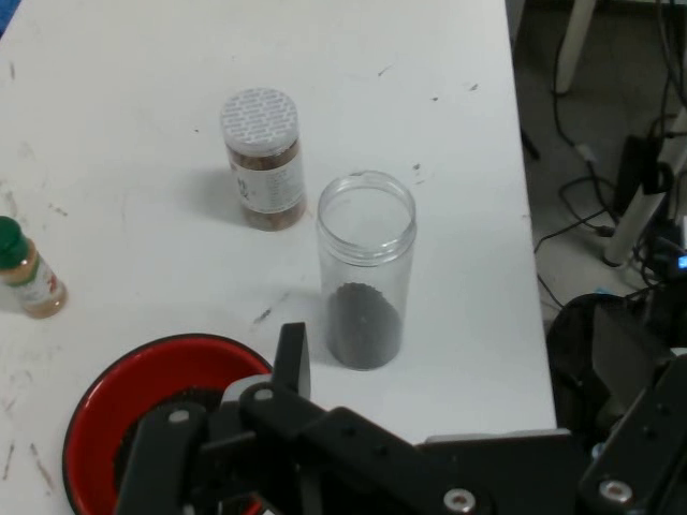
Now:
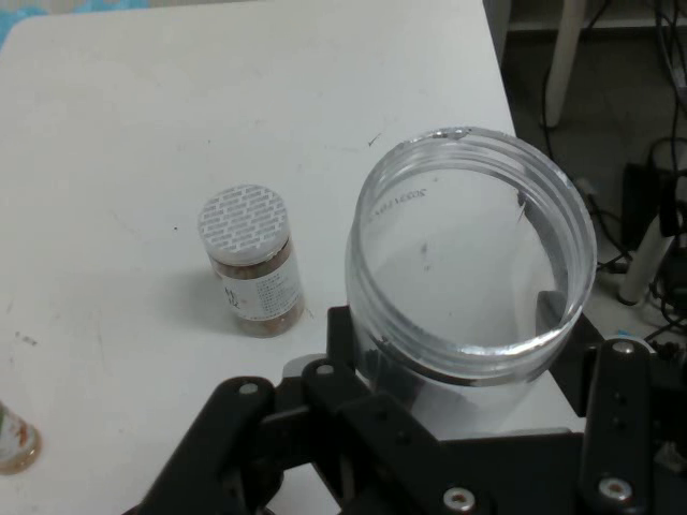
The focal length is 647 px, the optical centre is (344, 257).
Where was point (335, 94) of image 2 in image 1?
[353, 26]
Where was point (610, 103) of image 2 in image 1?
[620, 76]
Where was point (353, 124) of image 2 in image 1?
[367, 55]
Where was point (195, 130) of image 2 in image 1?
[221, 46]
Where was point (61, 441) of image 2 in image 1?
[84, 297]
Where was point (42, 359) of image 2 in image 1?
[71, 229]
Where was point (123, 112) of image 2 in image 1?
[157, 23]
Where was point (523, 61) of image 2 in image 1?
[542, 27]
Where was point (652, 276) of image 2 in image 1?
[635, 240]
